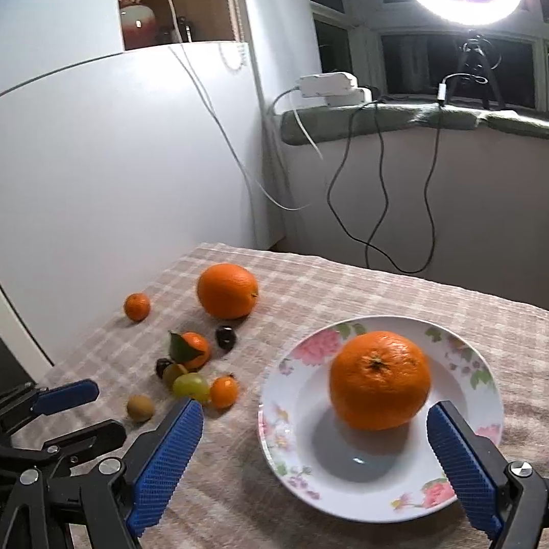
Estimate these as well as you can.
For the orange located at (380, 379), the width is 7.1 cm.
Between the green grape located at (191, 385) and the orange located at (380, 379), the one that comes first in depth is the orange.
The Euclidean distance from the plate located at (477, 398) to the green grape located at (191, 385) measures 23.6 cm.
